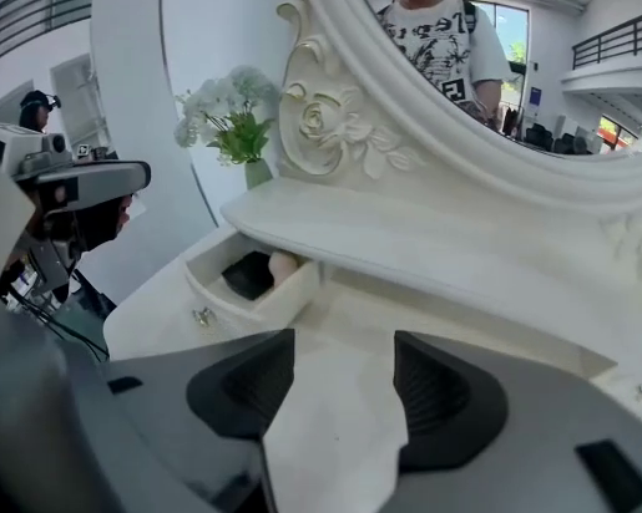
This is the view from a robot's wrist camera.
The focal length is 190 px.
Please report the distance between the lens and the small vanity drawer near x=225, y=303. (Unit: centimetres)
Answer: roughly 16.0 centimetres
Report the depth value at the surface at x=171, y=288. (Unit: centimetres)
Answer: roughly 28.4 centimetres
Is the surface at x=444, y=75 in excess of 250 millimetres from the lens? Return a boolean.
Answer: false
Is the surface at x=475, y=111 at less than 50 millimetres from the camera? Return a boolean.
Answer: false
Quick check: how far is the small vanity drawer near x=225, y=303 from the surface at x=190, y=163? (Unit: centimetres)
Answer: roughly 78.4 centimetres
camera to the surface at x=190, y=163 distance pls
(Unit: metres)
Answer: roughly 0.646 metres
